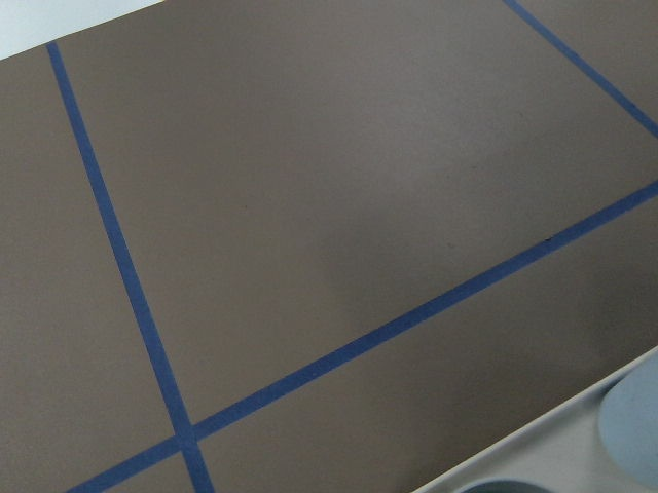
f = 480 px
Operator: Please determine how far apart the spot at pixel [186, 304] and the spot at pixel [35, 391] are.
A) 2.0cm
B) 10.4cm
C) 3.5cm
D) 6.0cm
Robot: B) 10.4cm
Operator: depth of the spot at pixel [186, 304]
A) 31.9cm
B) 17.1cm
Robot: A) 31.9cm
Operator: Give me the range from the camera to the spot at pixel [74, 476].
A) 27.2cm
B) 59.8cm
Robot: A) 27.2cm
Operator: I need the actual distance from the spot at pixel [229, 117] to the spot at pixel [411, 402], not the on-screen one.
A) 5.3cm
B) 9.0cm
C) 26.4cm
D) 15.4cm
Robot: C) 26.4cm
Operator: Please report the distance between the lens and the spot at pixel [229, 117].
A) 19.7cm
B) 9.8cm
C) 39.5cm
Robot: C) 39.5cm
Operator: In this picture, how far from the camera is the spot at pixel [411, 402]?
A) 70.3cm
B) 28.3cm
C) 110.9cm
D) 44.6cm
Robot: B) 28.3cm
Operator: Distance between the spot at pixel [74, 476] and the spot at pixel [501, 303] please
A) 88.3cm
B) 15.4cm
C) 27.6cm
D) 49.4cm
Robot: C) 27.6cm
